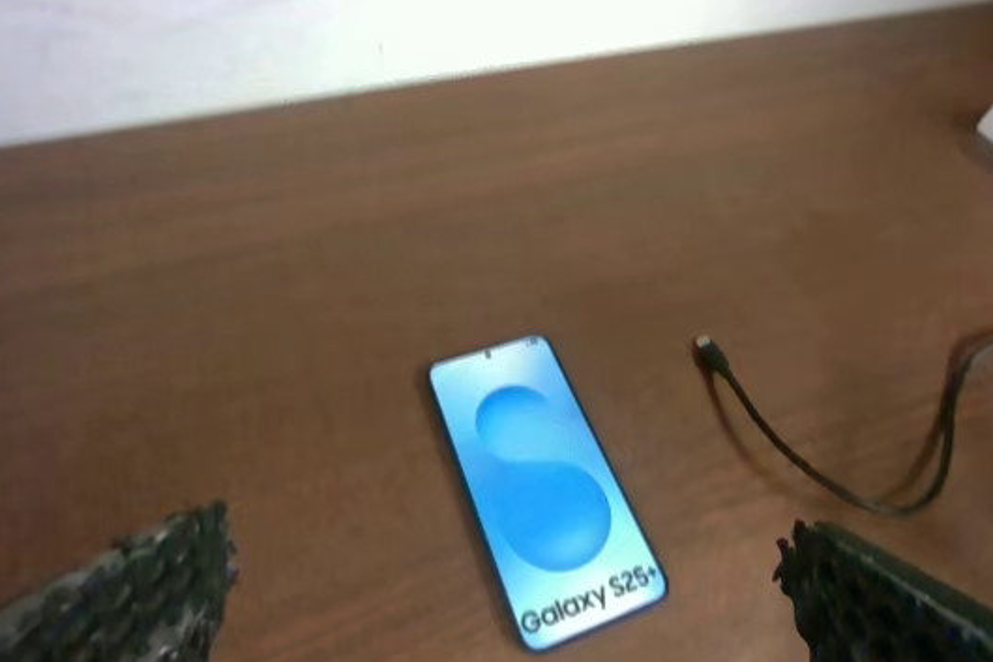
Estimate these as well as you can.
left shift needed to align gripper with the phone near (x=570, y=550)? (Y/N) N.
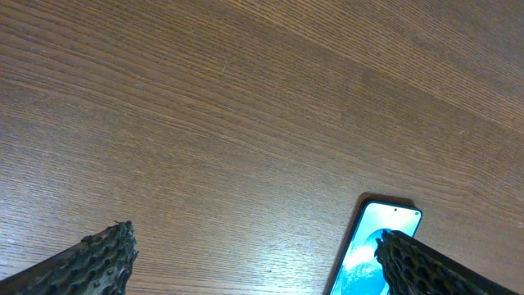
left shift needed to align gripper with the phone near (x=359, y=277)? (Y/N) N.
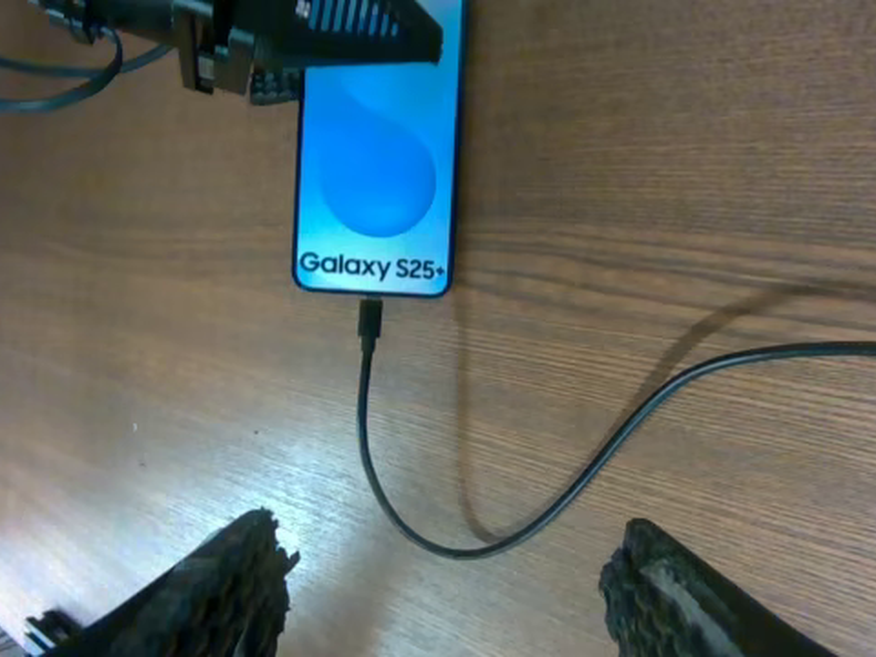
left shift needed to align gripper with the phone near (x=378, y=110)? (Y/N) Y.
